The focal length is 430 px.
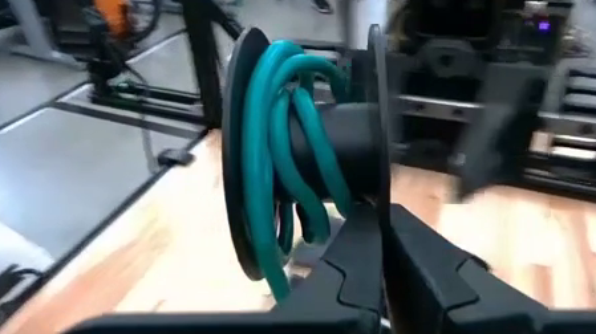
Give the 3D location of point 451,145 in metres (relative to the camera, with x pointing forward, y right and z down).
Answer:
(0.231, 0.085, -0.012)

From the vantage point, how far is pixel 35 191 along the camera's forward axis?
6.331 feet

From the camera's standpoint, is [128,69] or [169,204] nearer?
[169,204]

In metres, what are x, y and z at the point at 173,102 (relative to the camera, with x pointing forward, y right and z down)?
(0.819, -0.230, -0.121)

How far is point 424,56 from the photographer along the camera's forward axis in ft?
0.721

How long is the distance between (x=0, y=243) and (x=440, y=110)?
522 millimetres

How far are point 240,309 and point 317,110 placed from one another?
1.269ft

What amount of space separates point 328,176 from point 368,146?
1.3cm

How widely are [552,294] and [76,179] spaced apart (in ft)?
6.489

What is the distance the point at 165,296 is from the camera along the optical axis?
1.587 feet

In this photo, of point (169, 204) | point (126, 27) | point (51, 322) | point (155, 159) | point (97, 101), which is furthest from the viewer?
point (126, 27)

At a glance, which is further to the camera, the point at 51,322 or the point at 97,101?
the point at 97,101

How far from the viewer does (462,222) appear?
543 millimetres

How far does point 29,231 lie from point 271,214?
6.312 ft

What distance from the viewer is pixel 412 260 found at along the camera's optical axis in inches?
2.85

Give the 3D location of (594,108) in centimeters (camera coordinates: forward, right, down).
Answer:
(20.1, 14.8, -2.9)

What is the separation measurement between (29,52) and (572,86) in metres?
3.610

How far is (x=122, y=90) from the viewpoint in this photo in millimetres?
854

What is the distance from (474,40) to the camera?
22.0cm

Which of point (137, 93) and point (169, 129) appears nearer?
point (169, 129)

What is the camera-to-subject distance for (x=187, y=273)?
507 millimetres

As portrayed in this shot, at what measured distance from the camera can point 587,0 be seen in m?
3.742

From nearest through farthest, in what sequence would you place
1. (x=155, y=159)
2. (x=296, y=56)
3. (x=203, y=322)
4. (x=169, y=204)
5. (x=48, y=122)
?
(x=203, y=322), (x=296, y=56), (x=169, y=204), (x=155, y=159), (x=48, y=122)
